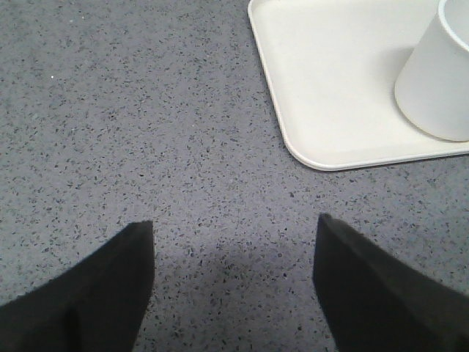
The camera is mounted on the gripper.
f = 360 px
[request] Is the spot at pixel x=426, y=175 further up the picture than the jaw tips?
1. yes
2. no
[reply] 1
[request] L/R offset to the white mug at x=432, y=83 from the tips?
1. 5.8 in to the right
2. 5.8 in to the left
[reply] 1
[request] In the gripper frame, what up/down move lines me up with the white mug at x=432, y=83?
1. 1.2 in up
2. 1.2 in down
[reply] 1
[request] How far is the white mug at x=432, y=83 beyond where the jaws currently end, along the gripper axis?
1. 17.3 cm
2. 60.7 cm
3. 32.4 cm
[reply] 1
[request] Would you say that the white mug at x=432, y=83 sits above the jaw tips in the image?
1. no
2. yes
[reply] 2
